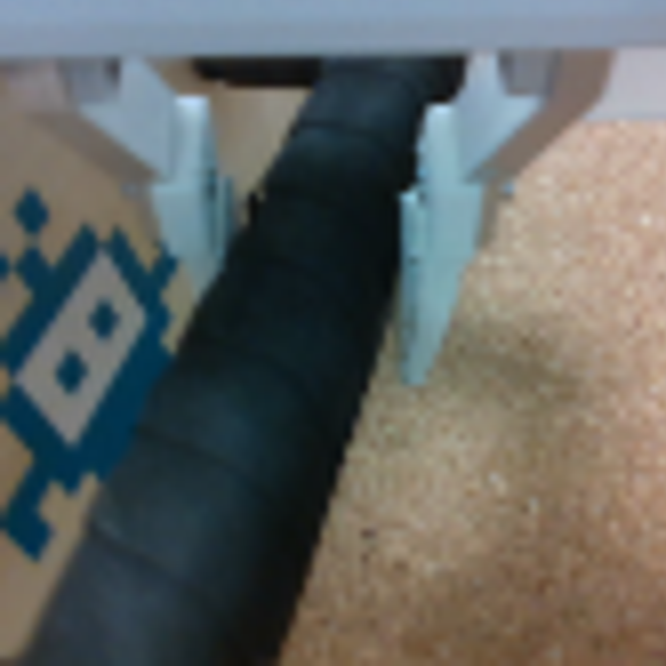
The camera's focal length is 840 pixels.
<question>What's the depth to the spot at pixel (493,397)?
[A] 146 millimeters [B] 1474 millimeters [C] 316 millimeters [D] 682 millimeters</question>
<answer>C</answer>
<question>What's the range from the camera to the spot at pixel (613,565)?
[A] 515 millimeters [B] 262 millimeters</question>
<answer>B</answer>
<question>Estimate the camera's range to the spot at pixel (461,477).
[A] 297 millimeters [B] 533 millimeters [C] 959 millimeters [D] 1724 millimeters</question>
<answer>A</answer>
<question>Can you tell me which is farther away, the spot at pixel (613,445) or the spot at pixel (333,300)?
[A] the spot at pixel (613,445) [B] the spot at pixel (333,300)</question>
<answer>A</answer>
<question>I want to know how far the spot at pixel (180,284) is from the camera.
[A] 72 millimeters [B] 130 millimeters [C] 232 millimeters</question>
<answer>C</answer>
<question>Camera-to-spot at pixel (333,268) range?
[A] 83 millimeters [B] 141 millimeters</question>
<answer>B</answer>
